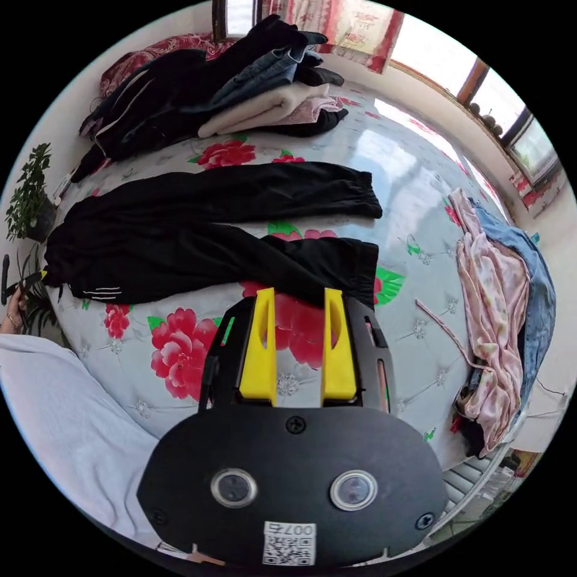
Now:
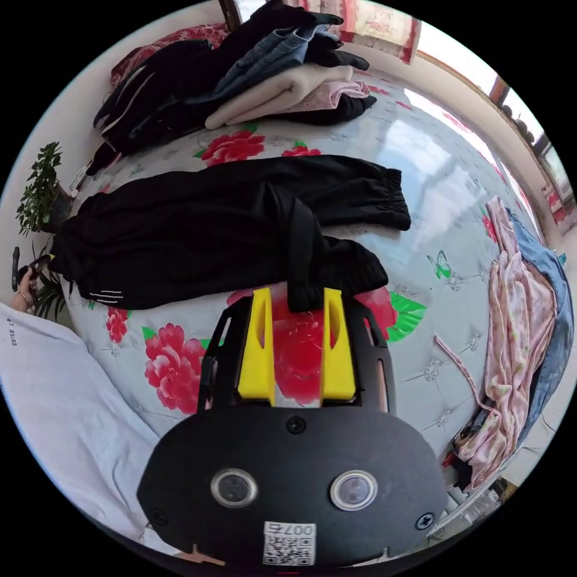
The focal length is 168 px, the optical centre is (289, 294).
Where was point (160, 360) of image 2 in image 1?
[168, 347]
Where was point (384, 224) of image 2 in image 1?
[360, 214]
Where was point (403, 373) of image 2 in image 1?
[394, 331]
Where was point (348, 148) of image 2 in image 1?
[324, 156]
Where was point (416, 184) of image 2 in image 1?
[385, 183]
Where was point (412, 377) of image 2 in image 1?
[404, 335]
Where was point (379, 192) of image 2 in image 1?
[355, 190]
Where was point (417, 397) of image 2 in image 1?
[411, 353]
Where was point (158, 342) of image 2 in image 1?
[167, 329]
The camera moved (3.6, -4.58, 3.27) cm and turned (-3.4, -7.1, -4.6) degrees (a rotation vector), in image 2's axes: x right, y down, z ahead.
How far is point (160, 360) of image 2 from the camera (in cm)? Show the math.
Same point in image 1: (168, 347)
Lens distortion: too large to triangulate
Depth by eye ≈ 19.7 cm
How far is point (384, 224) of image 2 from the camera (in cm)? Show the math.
Same point in image 1: (360, 214)
Lens distortion: too large to triangulate
Depth by eye ≈ 20.9 cm
